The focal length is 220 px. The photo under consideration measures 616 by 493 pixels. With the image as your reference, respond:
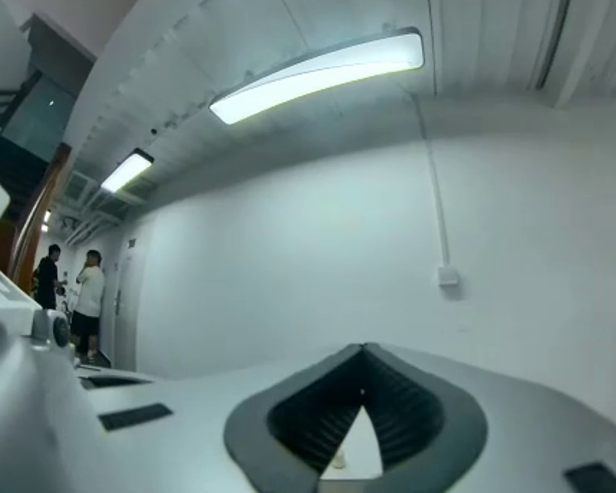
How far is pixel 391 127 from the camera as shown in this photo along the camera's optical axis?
3.981ft

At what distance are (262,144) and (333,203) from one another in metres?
0.978

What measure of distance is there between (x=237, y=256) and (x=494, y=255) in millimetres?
1570

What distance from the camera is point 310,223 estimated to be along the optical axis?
1.320 m

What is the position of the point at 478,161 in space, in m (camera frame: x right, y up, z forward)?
(0.910, 0.468, 0.888)

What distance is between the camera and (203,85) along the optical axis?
4.320ft

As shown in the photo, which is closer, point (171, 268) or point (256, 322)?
point (256, 322)

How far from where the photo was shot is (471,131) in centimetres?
93.7

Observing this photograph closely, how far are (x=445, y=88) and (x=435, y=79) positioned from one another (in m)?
0.110

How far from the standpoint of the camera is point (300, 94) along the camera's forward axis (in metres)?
0.988

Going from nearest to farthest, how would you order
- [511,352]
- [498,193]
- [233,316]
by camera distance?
[511,352]
[498,193]
[233,316]

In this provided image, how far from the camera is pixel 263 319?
133.0 cm

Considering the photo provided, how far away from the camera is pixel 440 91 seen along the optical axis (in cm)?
108.5

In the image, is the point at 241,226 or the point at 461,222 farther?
the point at 241,226

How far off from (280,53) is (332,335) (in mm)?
1639

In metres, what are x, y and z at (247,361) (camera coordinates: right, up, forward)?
(-0.402, -0.717, 1.325)

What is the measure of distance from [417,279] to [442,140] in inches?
33.25

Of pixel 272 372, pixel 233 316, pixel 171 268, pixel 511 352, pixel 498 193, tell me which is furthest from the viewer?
pixel 171 268

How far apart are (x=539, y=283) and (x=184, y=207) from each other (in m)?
2.795

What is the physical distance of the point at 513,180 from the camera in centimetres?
77.1

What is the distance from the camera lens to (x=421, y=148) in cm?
107.6

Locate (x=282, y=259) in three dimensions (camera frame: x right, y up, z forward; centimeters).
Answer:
(-16.0, -7.9, 136.4)

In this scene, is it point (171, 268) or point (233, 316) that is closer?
point (233, 316)
